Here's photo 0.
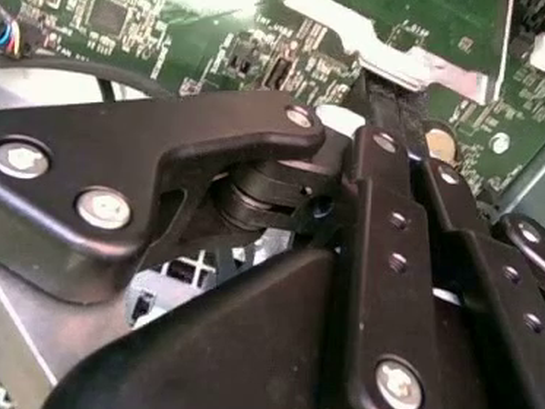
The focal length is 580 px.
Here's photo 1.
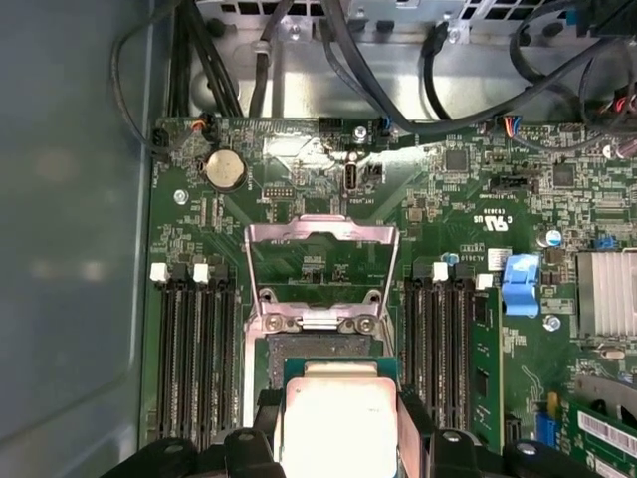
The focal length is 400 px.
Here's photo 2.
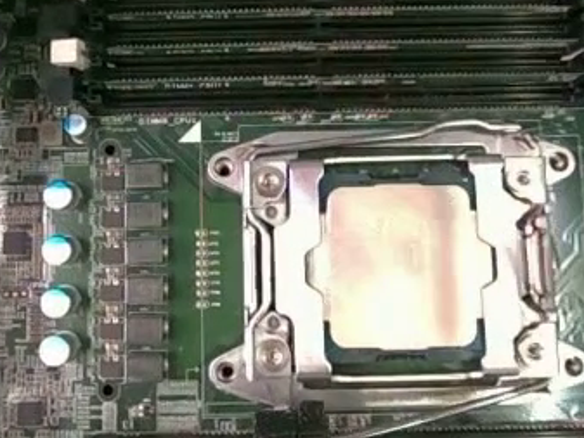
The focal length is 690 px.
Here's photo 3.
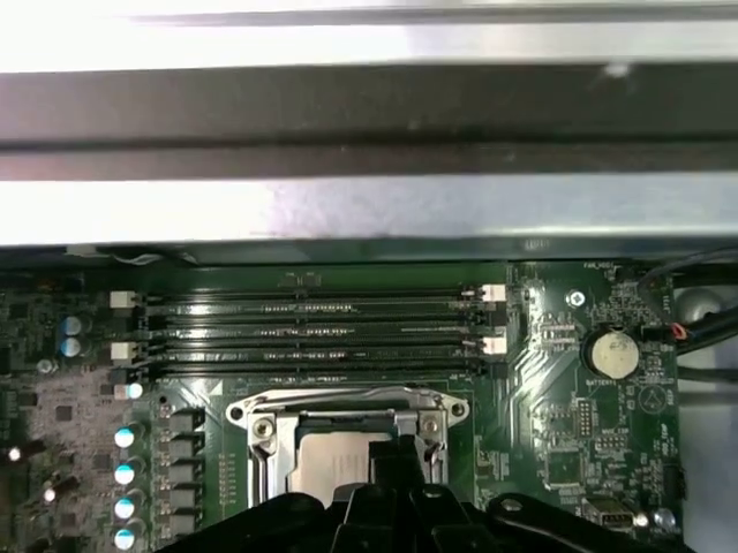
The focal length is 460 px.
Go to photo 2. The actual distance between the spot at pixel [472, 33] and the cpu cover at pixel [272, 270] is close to nine centimetres.
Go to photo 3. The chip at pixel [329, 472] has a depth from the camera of nineteen centimetres.
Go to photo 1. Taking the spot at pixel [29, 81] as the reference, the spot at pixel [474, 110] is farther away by ten centimetres.
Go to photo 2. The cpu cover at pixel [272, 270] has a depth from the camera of nineteen centimetres.
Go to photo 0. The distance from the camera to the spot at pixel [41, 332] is seven centimetres.
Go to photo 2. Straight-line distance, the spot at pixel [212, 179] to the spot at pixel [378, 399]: seven centimetres.
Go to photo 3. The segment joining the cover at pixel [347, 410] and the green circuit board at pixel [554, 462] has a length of nine centimetres.
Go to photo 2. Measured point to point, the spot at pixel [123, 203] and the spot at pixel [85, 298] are three centimetres apart.
